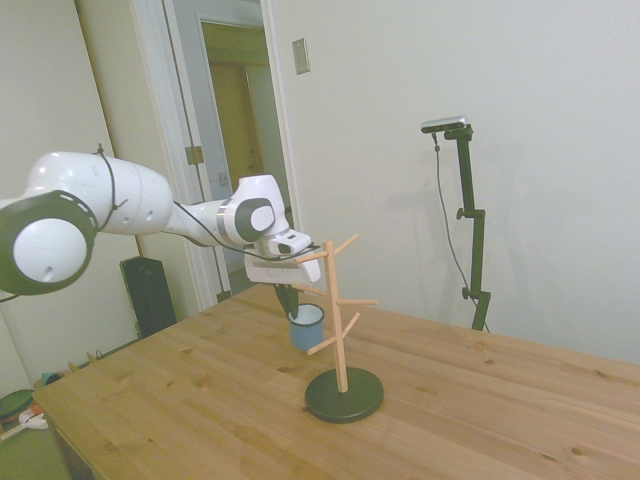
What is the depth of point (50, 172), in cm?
47.8
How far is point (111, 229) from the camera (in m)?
0.55
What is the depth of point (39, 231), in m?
0.40
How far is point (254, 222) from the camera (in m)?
0.76
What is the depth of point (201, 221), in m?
0.79
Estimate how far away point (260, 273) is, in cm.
93.3
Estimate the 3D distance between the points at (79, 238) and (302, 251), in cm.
47.2
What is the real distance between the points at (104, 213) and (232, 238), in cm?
27.5
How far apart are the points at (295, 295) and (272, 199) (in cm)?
23.9
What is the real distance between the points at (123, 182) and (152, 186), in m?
0.04
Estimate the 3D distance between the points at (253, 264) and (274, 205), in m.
0.18
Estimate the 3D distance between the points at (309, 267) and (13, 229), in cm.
53.6
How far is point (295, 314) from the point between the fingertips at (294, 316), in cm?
1.3
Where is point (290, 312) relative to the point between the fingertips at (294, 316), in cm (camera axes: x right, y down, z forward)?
-0.9, -1.2, -1.5
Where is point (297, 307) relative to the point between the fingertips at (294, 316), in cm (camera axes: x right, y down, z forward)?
0.8, -2.3, -0.8
